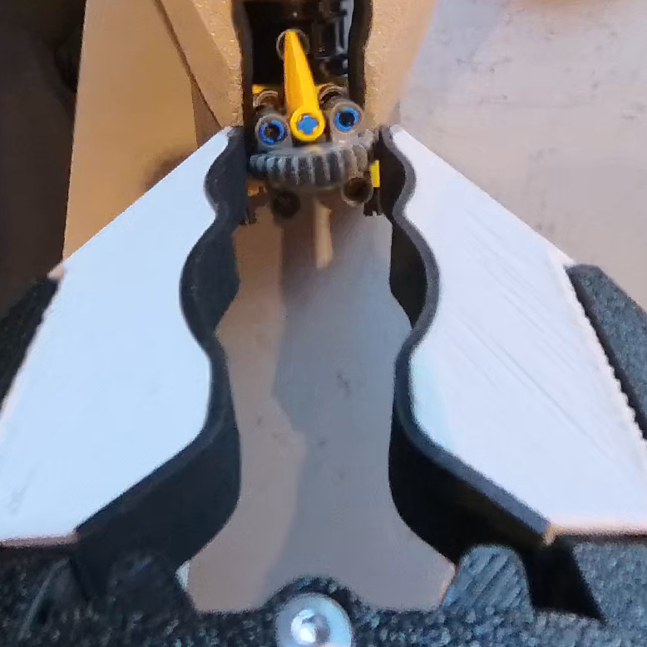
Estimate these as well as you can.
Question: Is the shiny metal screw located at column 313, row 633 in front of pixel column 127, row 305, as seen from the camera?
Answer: Yes

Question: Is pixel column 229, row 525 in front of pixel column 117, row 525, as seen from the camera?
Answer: No

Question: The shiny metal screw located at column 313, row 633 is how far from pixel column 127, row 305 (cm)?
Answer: 4.7 centimetres

